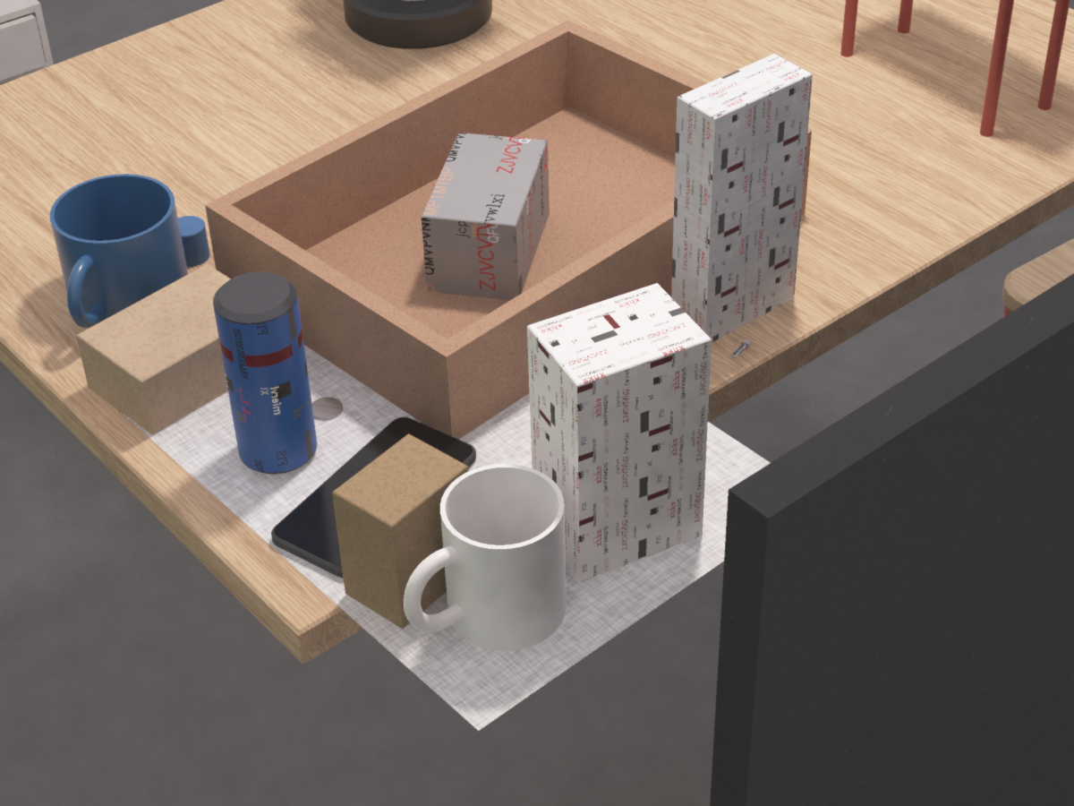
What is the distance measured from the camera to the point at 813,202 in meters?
1.456

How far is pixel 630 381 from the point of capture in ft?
3.462

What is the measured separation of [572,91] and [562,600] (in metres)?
0.596

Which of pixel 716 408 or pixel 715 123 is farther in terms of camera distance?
pixel 716 408

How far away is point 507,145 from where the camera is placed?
139.9 centimetres

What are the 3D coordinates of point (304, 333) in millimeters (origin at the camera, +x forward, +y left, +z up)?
(1322, 168, 50)

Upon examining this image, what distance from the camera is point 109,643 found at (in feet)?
7.684

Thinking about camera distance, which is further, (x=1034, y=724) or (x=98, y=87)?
(x=98, y=87)

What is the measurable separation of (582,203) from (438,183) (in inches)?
5.74

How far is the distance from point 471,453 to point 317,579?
0.143m

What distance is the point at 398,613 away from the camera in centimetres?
110.5

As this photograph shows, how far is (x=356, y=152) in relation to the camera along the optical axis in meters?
1.409

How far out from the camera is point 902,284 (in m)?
1.378

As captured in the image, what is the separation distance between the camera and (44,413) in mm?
2698

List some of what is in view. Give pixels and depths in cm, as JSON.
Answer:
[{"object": "box", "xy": [393, 525], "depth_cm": 105.8}]

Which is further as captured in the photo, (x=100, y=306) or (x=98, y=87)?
(x=98, y=87)

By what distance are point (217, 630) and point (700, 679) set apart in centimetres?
62.1

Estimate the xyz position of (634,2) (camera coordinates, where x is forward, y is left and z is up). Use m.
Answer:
(1.721, -0.091, 0.376)
